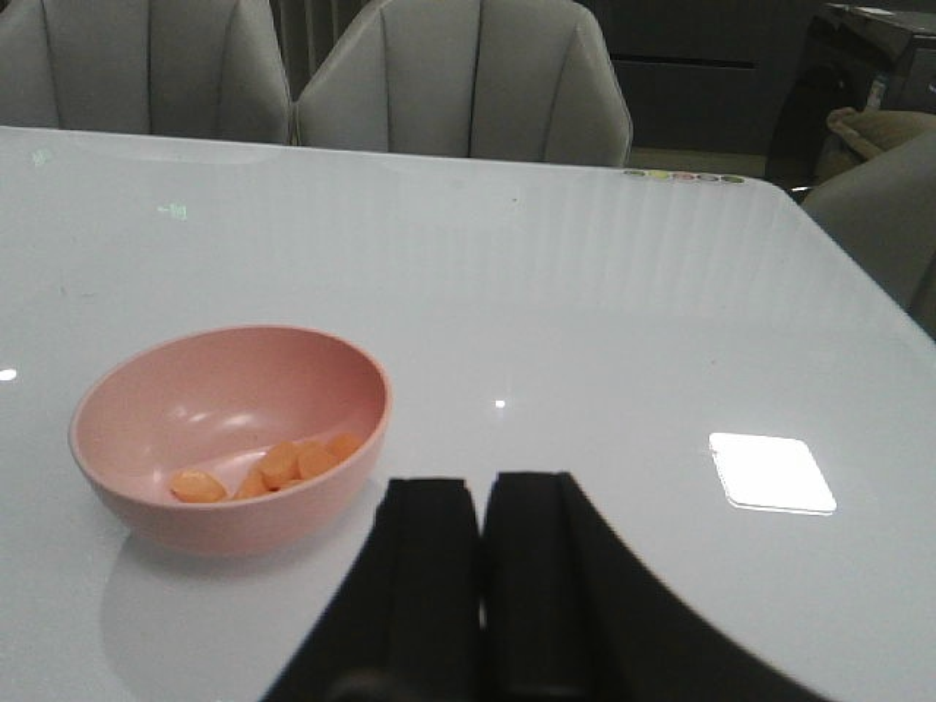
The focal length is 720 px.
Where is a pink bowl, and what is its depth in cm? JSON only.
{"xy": [206, 401], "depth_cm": 37.1}
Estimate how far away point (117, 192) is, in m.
0.701
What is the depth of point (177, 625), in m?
0.292
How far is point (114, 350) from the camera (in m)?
0.463
